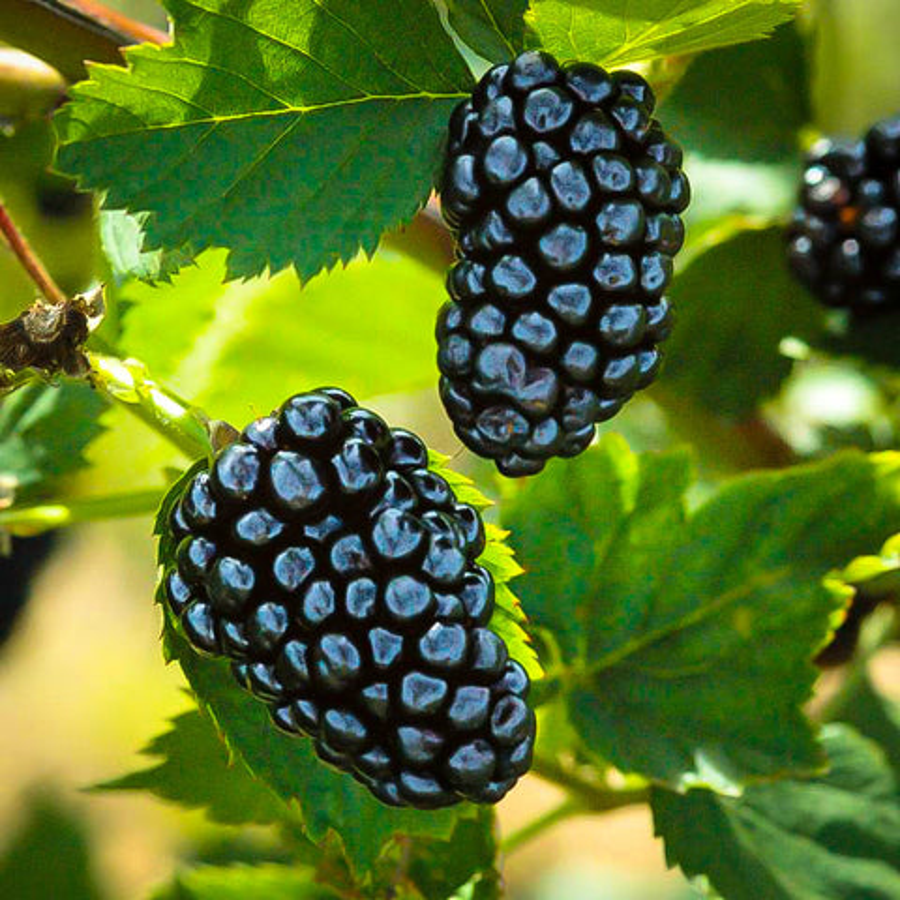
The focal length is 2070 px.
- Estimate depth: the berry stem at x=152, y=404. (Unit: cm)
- The berry stem at x=152, y=404 sits 16.1cm from the camera.
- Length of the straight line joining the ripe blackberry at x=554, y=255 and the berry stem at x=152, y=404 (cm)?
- As the crow flies, the ripe blackberry at x=554, y=255 to the berry stem at x=152, y=404 is 3.4cm.
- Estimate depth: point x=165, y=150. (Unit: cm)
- From where the picture was taken, point x=165, y=150 is about 16.1cm away.
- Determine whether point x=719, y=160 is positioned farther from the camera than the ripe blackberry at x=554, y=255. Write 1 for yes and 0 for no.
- 1
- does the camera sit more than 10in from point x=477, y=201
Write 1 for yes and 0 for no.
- 0
